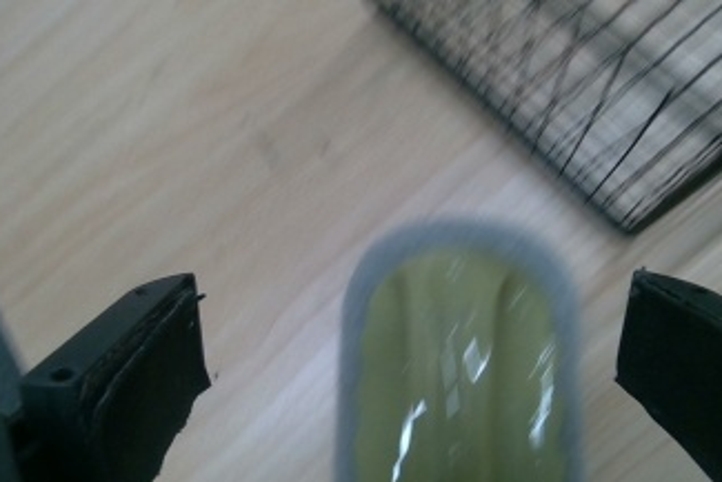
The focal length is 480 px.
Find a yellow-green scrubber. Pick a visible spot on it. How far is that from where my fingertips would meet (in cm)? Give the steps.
Where the fingertips would meet: pixel (399, 298), depth: about 11.4 cm
Yellow-green scrubber: pixel (460, 378), depth: about 14.0 cm
Forward = object depth - fingertip depth = 14.0 - 11.4 = 2.6 cm
Right of the fingertips: about 2.0 cm
Down from the fingertips: about 2.5 cm
Distance = sqrt(forward^2 + right^2 + down^2) = sqrt(2.6^2 + 2.0^2 + 2.5^2) = 4.1 cm
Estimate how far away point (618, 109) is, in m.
0.181
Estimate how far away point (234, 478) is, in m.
0.184
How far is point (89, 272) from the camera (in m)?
0.217
